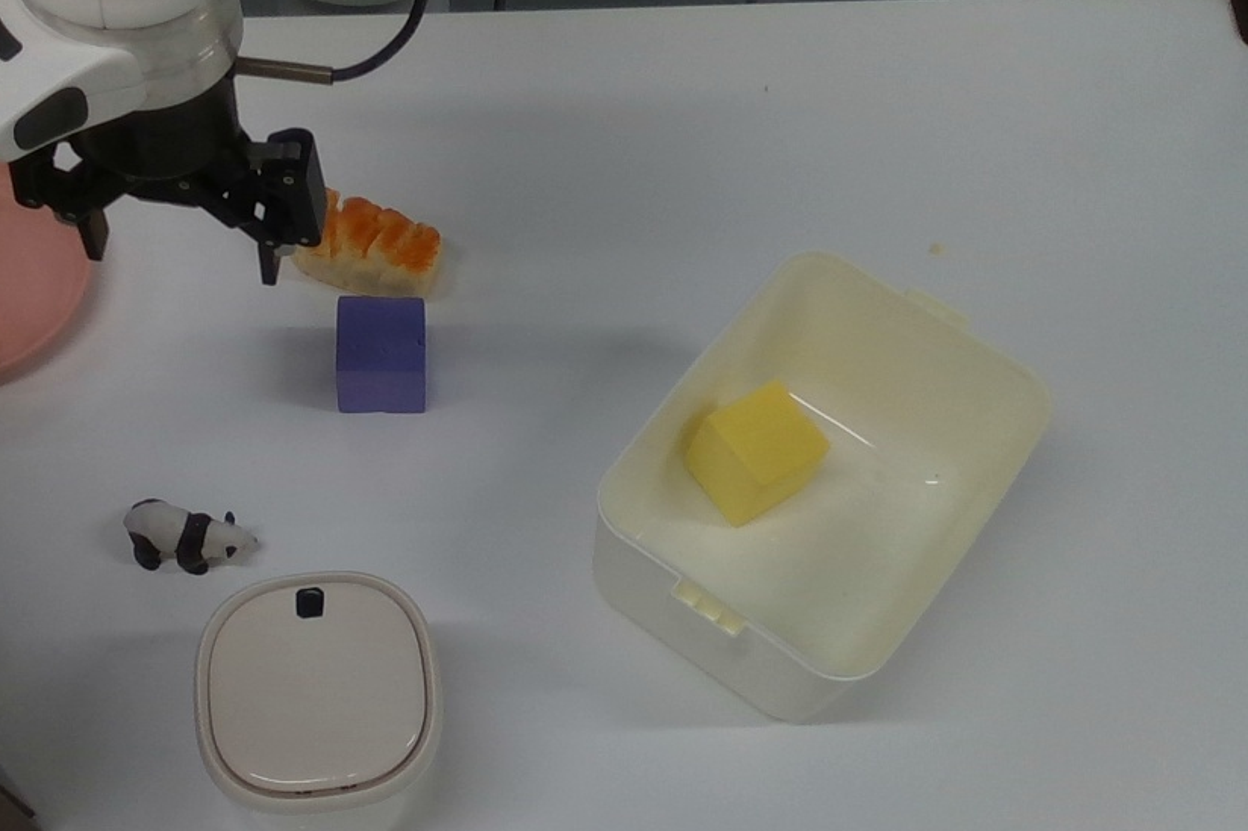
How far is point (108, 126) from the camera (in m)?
0.58
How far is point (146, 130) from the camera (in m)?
0.57
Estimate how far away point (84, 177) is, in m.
0.68
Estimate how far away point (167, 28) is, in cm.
51.6
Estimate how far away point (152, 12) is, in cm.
50.8
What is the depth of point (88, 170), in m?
0.67
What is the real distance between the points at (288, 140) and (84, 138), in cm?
9.4
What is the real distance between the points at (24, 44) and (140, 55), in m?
0.04
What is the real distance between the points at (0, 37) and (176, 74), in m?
0.07
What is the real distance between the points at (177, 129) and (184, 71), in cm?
4.0
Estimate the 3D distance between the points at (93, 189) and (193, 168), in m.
0.07
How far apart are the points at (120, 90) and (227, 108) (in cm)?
7.4
